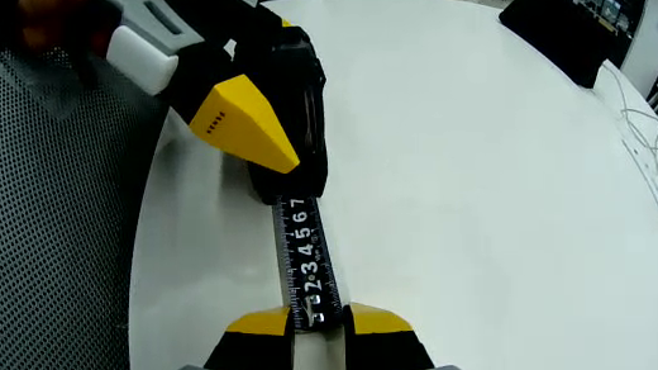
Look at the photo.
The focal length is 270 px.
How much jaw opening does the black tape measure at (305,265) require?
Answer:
25 millimetres.
